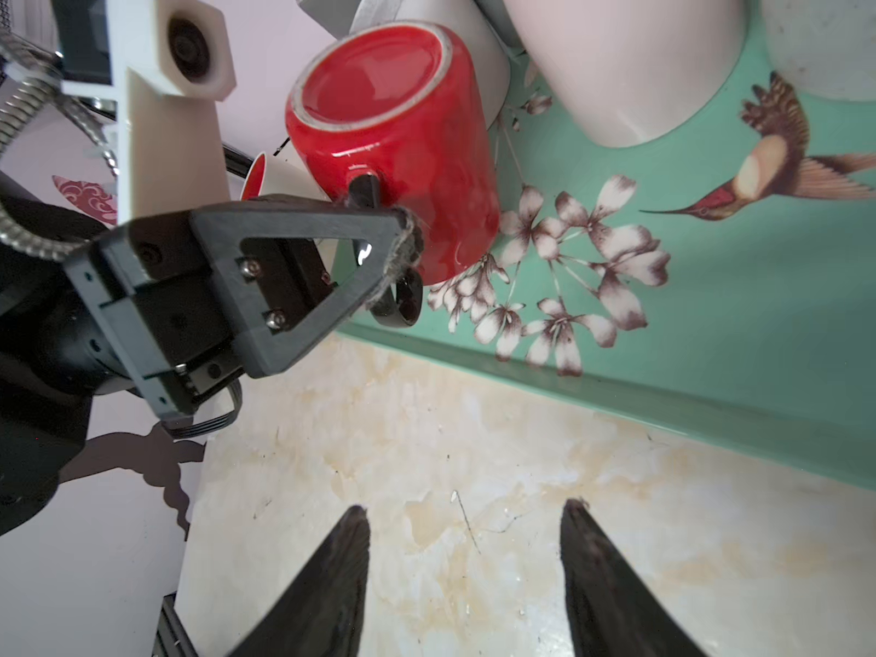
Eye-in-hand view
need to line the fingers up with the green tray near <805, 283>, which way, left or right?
In this image, the green tray near <805, 283> sits on the gripper's right.
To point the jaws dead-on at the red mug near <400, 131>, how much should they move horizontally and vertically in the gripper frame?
Getting the TCP in line with the red mug near <400, 131> takes 0.026 m left and 0.084 m up.
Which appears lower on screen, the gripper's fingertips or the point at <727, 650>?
In the photo, the point at <727, 650> appears lower than the gripper's fingertips.
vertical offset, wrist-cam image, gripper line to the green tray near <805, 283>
In the wrist view, the vertical jog that puts the tool tip in line with the green tray near <805, 283> is 0.038 m up.
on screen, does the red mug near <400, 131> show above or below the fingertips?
In the picture, the red mug near <400, 131> is above the fingertips.
